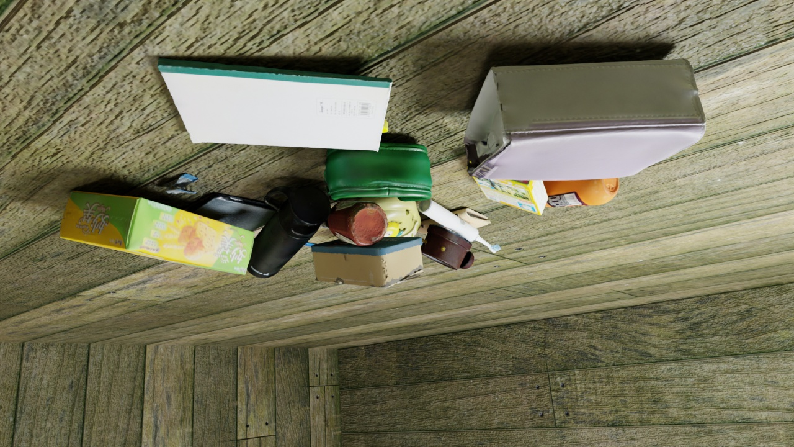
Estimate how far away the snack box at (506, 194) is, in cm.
77.8
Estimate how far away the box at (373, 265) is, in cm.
81.7
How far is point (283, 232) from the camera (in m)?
0.846
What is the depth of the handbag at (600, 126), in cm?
58.1
